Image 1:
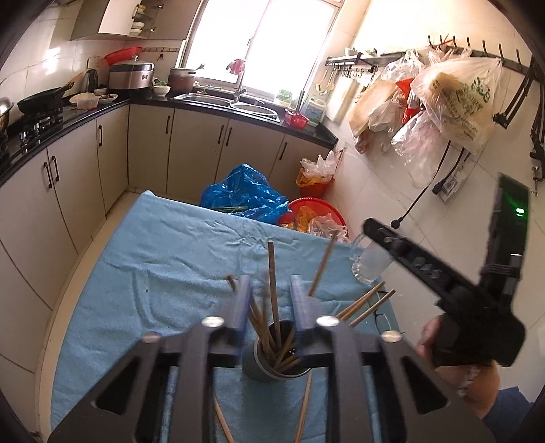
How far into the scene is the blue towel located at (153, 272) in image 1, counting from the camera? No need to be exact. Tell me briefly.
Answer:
It's roughly 34 cm from the lens.
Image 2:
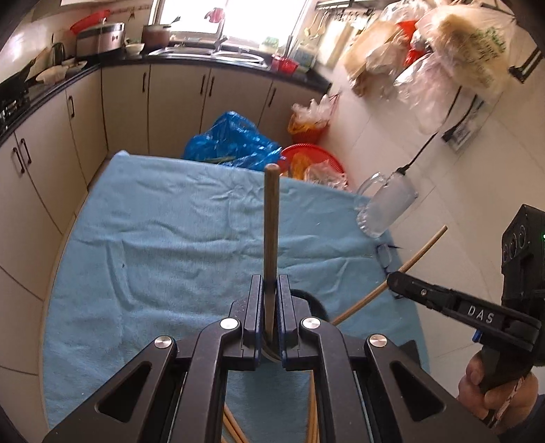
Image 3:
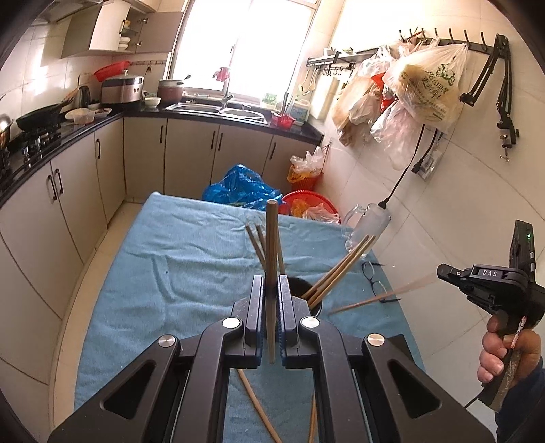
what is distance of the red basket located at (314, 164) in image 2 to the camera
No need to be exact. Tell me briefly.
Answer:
Its depth is about 88 cm.
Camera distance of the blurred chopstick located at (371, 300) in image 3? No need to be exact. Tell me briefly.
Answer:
The blurred chopstick located at (371, 300) in image 3 sits about 44 cm away.
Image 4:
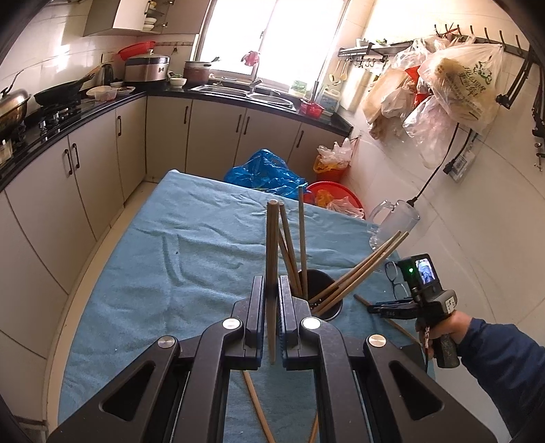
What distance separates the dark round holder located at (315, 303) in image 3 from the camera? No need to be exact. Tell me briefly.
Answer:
Looks like 31 cm.
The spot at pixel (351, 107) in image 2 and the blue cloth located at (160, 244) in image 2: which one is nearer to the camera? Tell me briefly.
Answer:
The blue cloth located at (160, 244) in image 2, it seems.
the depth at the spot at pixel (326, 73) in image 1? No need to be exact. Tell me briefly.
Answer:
Around 132 cm.
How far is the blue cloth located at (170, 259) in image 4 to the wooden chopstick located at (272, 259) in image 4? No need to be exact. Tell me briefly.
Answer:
Best guess: 28 cm.
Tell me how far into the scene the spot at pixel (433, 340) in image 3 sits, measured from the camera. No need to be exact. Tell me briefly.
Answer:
Depth: 42 cm.
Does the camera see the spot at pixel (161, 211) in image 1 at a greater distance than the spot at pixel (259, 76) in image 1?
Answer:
Nope
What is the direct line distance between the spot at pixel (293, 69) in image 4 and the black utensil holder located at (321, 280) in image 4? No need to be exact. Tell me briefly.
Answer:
My estimate is 188 cm.
